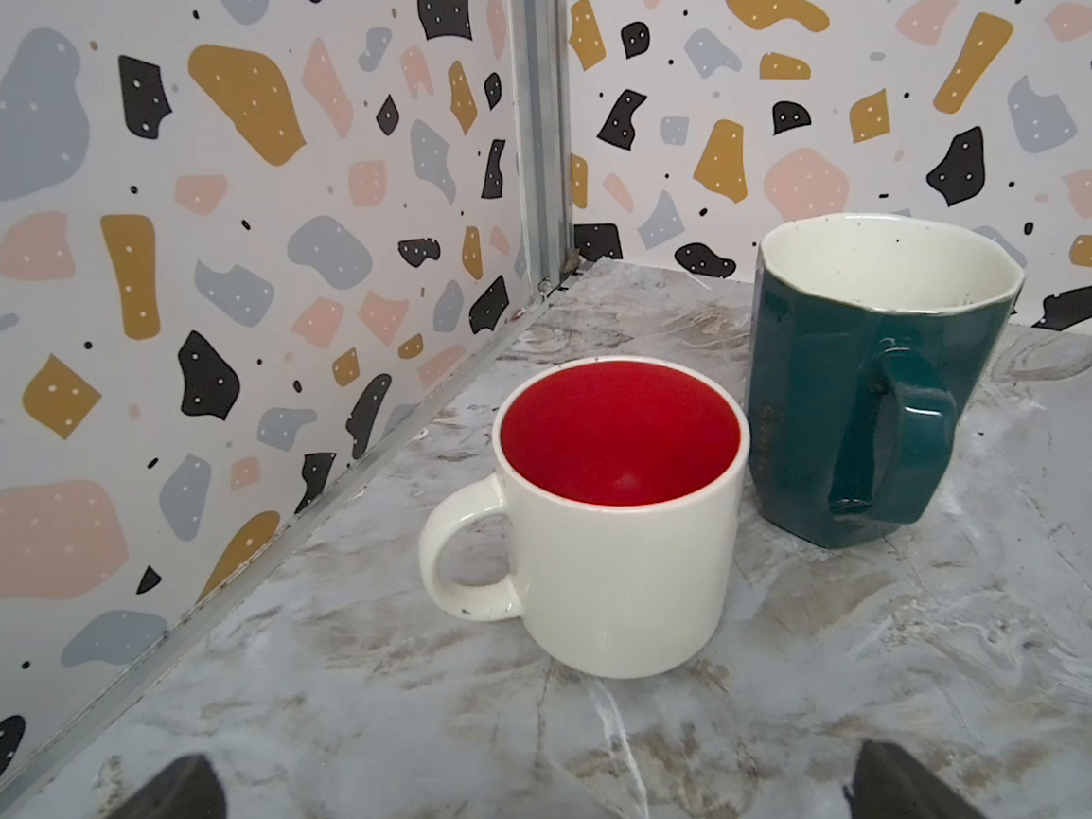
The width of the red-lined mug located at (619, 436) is 8.2cm.
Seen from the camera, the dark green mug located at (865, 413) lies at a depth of 21.5cm.
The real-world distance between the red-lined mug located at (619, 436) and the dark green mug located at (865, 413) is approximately 8.7cm.
